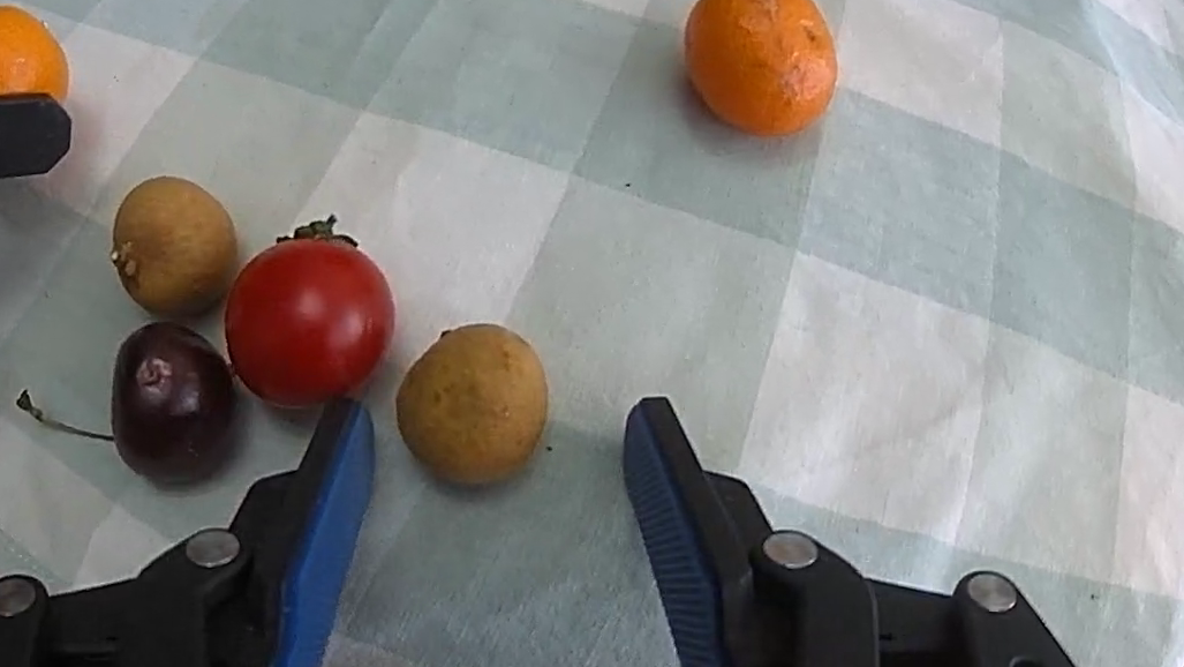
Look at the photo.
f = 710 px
**Question:** Told to pick the object farther right in the photo, which should the robot choose: the large orange near [756, 37] or the tomato near [308, 323]? Format: JSON
**Answer:** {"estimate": "the large orange"}

**Question:** In pixel coordinates where y counts downward from the top row, which of the large orange near [756, 37] or the tomato near [308, 323] has the smaller y value? Format: JSON
**Answer:** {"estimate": "the large orange"}

**Question:** Which should a helper touch first if told to work through the objects from right to left in this photo, the large orange near [756, 37] or the tomato near [308, 323]? Format: JSON
**Answer:** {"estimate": "the large orange"}

